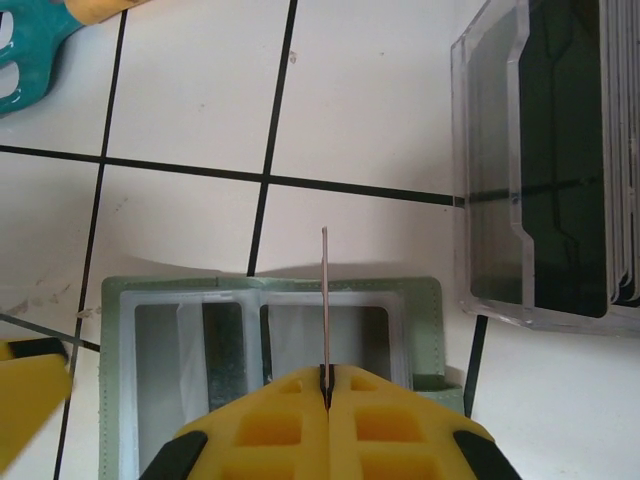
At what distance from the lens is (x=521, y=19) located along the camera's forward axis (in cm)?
10.9

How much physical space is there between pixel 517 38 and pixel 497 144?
44 mm

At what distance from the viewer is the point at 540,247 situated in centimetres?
10.3

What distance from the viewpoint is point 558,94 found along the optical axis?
0.325ft

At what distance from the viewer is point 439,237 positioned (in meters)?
0.155

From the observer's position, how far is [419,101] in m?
0.158

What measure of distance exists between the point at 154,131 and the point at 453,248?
0.157 meters

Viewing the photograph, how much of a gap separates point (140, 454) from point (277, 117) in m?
0.171

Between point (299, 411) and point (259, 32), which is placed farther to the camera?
point (259, 32)

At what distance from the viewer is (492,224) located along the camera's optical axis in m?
0.135

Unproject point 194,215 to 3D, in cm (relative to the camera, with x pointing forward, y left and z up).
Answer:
(19.2, 6.1, 1.4)

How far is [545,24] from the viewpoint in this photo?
10.2 centimetres

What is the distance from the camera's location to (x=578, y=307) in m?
0.093

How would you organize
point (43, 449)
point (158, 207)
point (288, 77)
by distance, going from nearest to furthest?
1. point (288, 77)
2. point (158, 207)
3. point (43, 449)

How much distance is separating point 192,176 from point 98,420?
139 millimetres

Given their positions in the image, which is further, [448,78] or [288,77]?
[288,77]

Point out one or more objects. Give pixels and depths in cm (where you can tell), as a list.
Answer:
- open card holder (181, 286): 18.7 cm
- thin credit card (325, 290)

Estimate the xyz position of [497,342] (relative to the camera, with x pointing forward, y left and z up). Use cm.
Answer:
(14.7, -6.6, -3.7)
